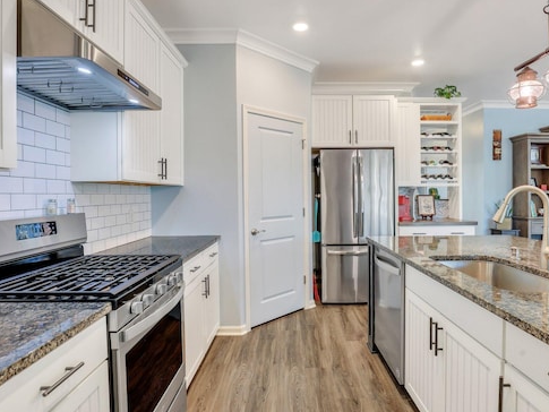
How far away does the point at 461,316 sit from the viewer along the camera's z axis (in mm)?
1317

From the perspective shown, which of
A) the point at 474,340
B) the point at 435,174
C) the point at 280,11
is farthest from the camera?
the point at 435,174

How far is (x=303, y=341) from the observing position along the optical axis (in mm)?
2824

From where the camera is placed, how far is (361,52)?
10.9 feet

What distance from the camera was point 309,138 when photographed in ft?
11.8

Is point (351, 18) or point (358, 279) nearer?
point (351, 18)

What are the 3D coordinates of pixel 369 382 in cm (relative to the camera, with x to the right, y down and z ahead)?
(62, 115, 220)

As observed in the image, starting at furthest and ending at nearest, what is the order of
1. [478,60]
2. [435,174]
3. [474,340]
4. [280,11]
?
[435,174]
[478,60]
[280,11]
[474,340]

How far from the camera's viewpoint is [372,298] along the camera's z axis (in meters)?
2.54

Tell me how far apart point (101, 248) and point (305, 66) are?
2601 mm

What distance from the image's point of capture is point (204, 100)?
2968 mm

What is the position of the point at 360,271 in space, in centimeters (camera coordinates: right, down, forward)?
(96, 72, 374)

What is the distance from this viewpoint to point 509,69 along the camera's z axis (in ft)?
12.4

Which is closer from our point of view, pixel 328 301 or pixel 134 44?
pixel 134 44

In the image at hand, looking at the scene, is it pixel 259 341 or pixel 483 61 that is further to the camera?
pixel 483 61

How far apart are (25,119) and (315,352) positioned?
7.75ft

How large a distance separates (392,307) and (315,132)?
2318 millimetres

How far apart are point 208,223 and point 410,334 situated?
1.83 metres

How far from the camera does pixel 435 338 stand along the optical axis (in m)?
1.54

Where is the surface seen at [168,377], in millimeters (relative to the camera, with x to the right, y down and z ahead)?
(-501, 812, 1635)

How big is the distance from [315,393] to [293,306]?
53.5 inches

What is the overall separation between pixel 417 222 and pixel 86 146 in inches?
134

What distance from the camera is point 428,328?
5.34ft
